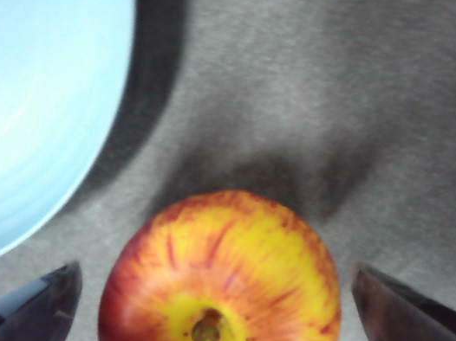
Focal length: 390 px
how far the blue plate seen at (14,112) from gripper fingers
A rough figure will do. Answer: I'd put it at 10 centimeters.
The apple within 6 centimeters of the fingers' ends? Return a boolean. Answer: True
